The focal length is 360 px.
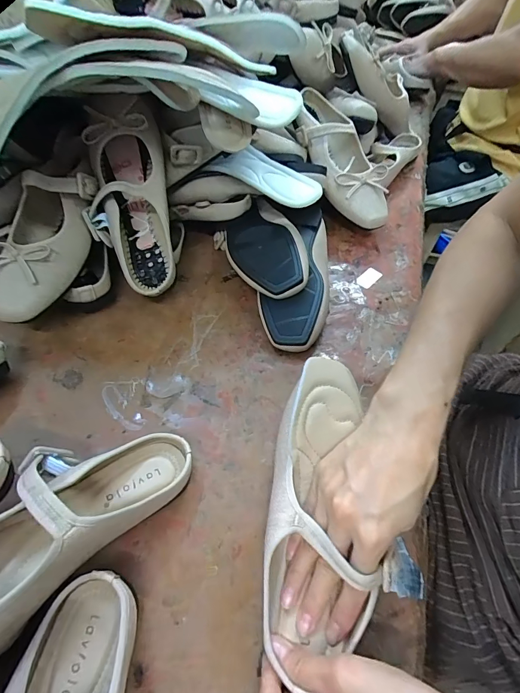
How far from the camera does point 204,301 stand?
44.5 centimetres

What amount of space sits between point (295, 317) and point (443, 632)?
12.71 inches

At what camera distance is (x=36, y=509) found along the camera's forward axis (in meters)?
0.229

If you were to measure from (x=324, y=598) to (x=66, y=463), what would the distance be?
0.711 feet

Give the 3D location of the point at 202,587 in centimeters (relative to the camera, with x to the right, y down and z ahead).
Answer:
(-4.4, 18.6, 27.7)

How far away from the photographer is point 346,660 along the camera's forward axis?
21.9cm

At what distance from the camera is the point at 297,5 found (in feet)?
1.817

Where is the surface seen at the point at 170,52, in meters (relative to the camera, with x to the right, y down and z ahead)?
(-0.084, -0.274, 0.336)

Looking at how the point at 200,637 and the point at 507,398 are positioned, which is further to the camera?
the point at 507,398

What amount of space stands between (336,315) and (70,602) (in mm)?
370

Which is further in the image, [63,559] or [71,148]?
[71,148]

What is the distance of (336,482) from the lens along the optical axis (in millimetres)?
260

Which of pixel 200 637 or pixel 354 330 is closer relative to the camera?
pixel 200 637

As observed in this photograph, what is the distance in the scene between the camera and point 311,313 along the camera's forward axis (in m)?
0.403

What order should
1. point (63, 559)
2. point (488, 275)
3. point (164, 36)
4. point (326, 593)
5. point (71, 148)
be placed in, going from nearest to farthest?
point (63, 559) < point (326, 593) < point (488, 275) < point (164, 36) < point (71, 148)

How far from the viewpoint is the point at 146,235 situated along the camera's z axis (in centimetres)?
42.4

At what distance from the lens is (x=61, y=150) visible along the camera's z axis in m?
0.434

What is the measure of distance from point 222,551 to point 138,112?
1.436ft

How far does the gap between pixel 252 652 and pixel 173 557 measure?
0.086 m

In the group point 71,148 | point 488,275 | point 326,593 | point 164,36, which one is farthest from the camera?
point 71,148

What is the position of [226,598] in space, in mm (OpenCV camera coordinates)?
(-26, 193, 275)

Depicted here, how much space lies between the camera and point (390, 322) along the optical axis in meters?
0.442

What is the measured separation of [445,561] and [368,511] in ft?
0.545
